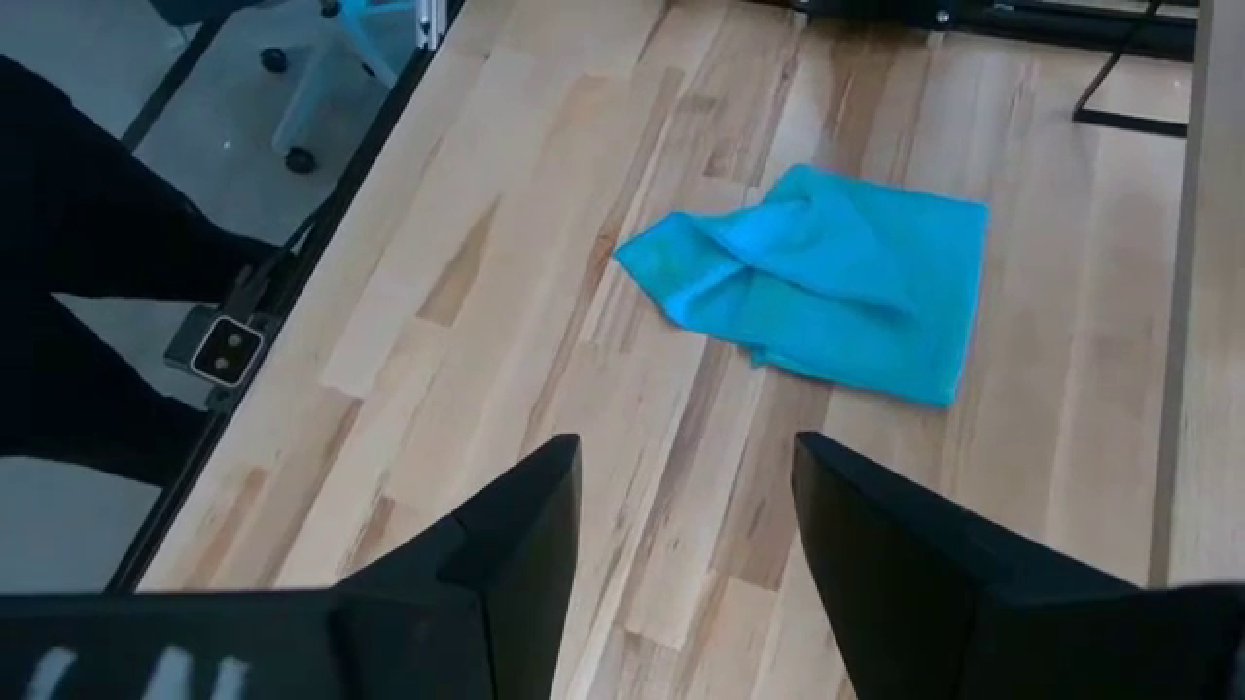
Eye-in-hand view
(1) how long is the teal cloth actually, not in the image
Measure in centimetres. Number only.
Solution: 22.8
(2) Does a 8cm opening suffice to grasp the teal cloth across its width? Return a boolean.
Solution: False
